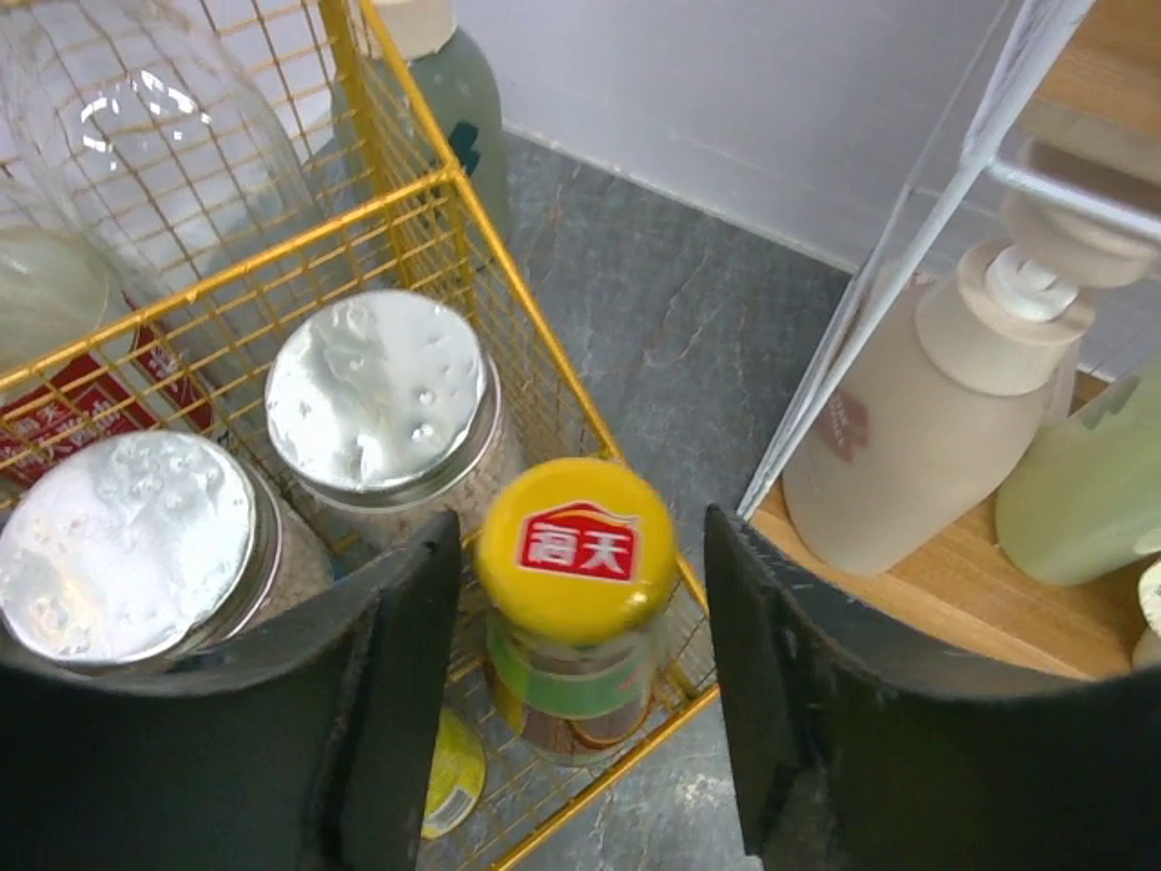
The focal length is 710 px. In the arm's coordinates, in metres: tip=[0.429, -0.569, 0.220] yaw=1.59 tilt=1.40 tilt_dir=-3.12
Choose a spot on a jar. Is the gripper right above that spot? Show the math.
Jar: pixel (577, 543)
Where the gripper would land: (580, 530)
Offset right in the picture ≈ 0.000 m
Offset up in the picture ≈ -0.013 m
Picture right, in the arm's axes = (cos(yaw), sin(yaw)) = (cos(1.59), sin(1.59)) = (-0.019, 1.000)
Picture up, in the arm's axes = (-sin(yaw), cos(yaw)) = (-1.000, -0.019)
Move = offset right · picture right + offset up · picture up = 0.000 · (-0.019, 1.000) + (-0.013) · (-1.000, -0.019) = (0.013, 0.000) m
Target = tip + move = (0.429, -0.569) + (0.013, 0.000) = (0.442, -0.569) m
Length of the move = √(0.013² + 0.000²) = 0.013 m
Lined up (within 0.02 m)? 0.013 < 0.02, so yes
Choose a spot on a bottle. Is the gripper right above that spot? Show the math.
Bottle: pixel (1078, 507)
Where the gripper would land: (580, 530)
Offset right in the picture ≈ 0.211 m
Offset up in the picture ≈ 0.066 m
Picture right, in the arm's axes = (cos(yaw), sin(yaw)) = (cos(1.59), sin(1.59)) = (-0.019, 1.000)
Picture up, in the arm's axes = (-sin(yaw), cos(yaw)) = (-1.000, -0.019)
Move = offset right · picture right + offset up · picture up = 0.211 · (-0.019, 1.000) + 0.066 · (-1.000, -0.019) = (-0.070, 0.210) m
Target = tip + move = (0.429, -0.569) + (-0.070, 0.210) = (0.359, -0.359) m
Length of the move = √((-0.070)² + 0.210²) = 0.221 m
Lined up (within 0.02 m)? 0.221 ≥ 0.02, so no
